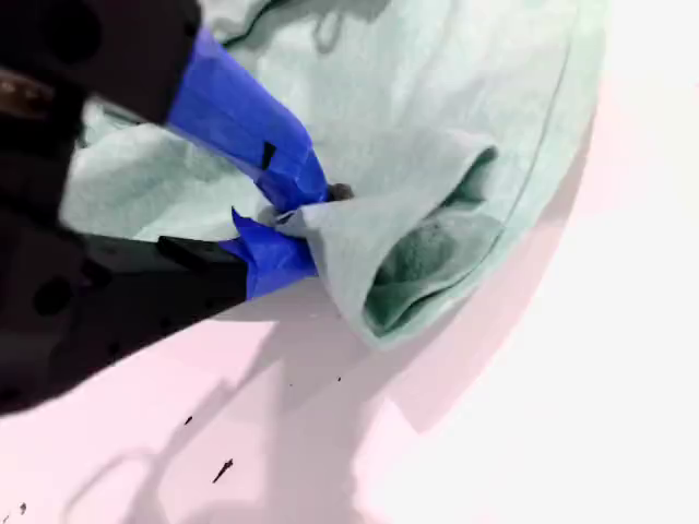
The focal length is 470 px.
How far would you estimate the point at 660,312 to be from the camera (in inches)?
5.26

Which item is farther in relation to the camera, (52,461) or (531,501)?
(52,461)

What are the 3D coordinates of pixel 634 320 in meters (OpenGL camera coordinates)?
(0.073, -0.021, -0.135)

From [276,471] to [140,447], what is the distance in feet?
0.184

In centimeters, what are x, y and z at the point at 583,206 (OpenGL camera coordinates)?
(6.6, 1.6, -15.0)

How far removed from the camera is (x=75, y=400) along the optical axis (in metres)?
0.191

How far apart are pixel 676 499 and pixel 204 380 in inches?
5.82

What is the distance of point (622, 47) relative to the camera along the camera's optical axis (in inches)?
6.47

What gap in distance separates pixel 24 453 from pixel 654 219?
0.807 ft

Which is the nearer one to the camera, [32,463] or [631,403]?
[631,403]

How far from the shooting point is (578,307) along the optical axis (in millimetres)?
141

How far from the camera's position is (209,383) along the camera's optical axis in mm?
173

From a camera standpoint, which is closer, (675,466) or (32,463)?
(675,466)

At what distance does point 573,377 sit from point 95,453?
17.2cm

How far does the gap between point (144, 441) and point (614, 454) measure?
15.5 centimetres

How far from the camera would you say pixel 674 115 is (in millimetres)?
151

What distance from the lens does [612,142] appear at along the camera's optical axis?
0.506ft

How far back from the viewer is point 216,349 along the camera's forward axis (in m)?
0.177

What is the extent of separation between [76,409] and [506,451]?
163 millimetres

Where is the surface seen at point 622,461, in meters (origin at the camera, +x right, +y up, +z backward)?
(0.064, -0.060, -0.125)

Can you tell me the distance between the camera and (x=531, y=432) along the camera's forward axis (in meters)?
0.135
